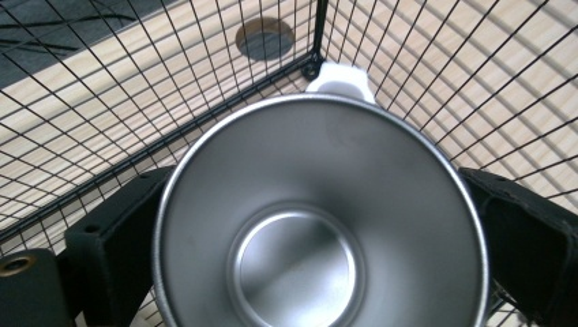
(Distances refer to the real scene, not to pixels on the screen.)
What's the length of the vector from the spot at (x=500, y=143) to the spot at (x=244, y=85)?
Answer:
The spot at (x=500, y=143) and the spot at (x=244, y=85) sit about 200mm from each other.
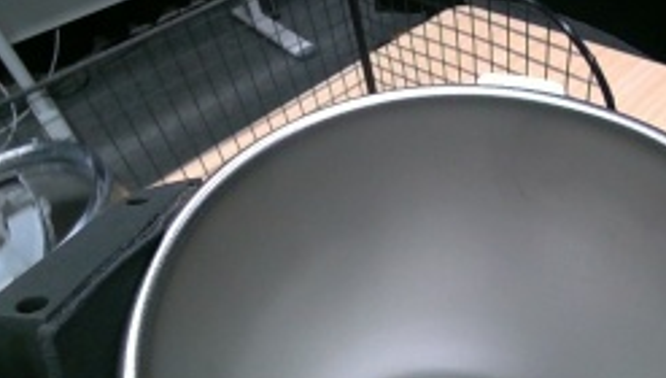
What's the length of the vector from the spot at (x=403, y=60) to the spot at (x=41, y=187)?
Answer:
The spot at (x=403, y=60) and the spot at (x=41, y=187) sit about 416mm from each other.
